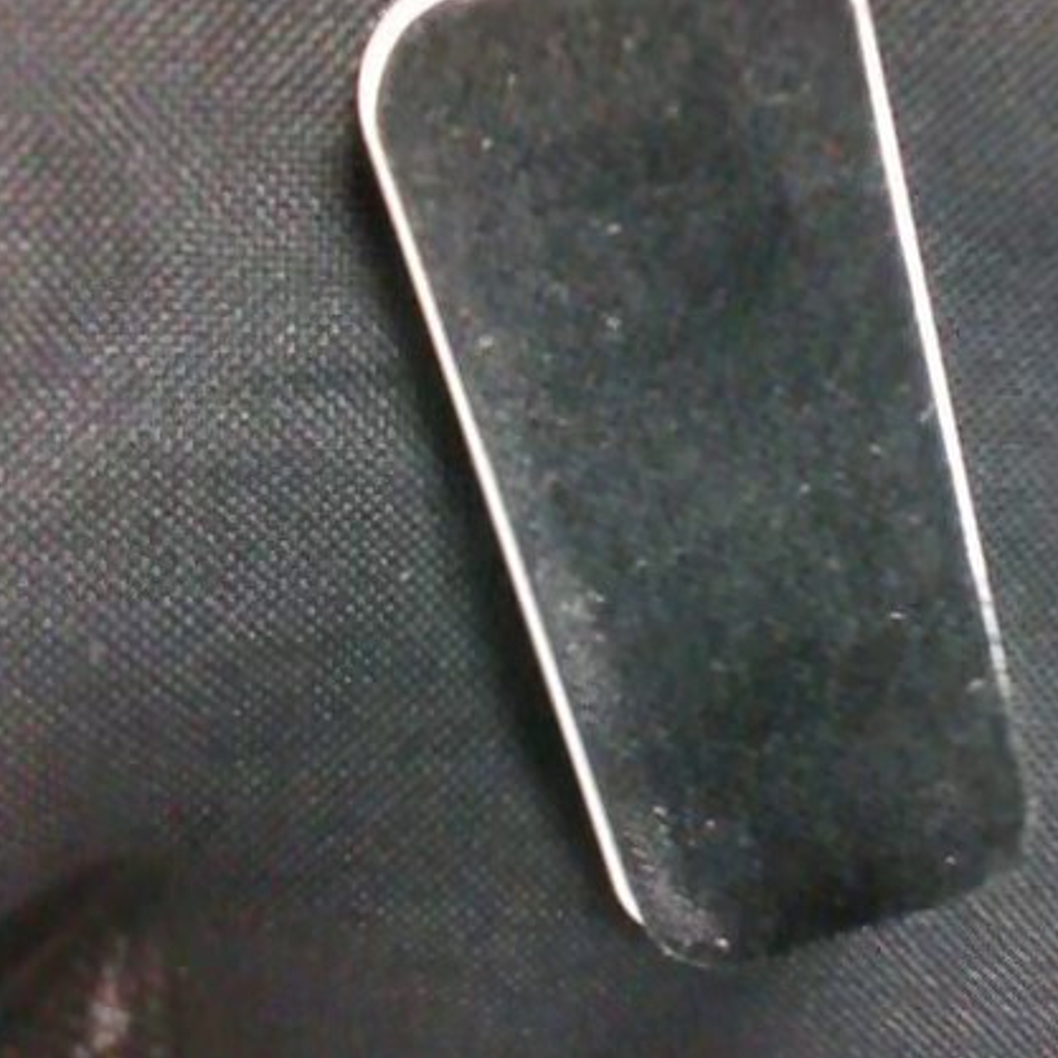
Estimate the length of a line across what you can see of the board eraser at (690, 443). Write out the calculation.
Actual size: about 5.5 cm
Edges: (484, 488), (945, 389)
Size in the image = sqrt((945 - 484)^2 + (488 - 389)^2) = 472 px
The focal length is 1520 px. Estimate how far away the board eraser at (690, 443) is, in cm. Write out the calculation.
Distance = focal length * actual size / size in the image = 1520 * 5.5 / 472 = 17.7 cm
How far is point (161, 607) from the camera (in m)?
0.202
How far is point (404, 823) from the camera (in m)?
0.217
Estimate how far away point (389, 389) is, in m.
0.198
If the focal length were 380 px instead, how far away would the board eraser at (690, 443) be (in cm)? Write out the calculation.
Distance = focal length * actual size / size in the image = 380 * 5.5 / 472 = 4.4 cm
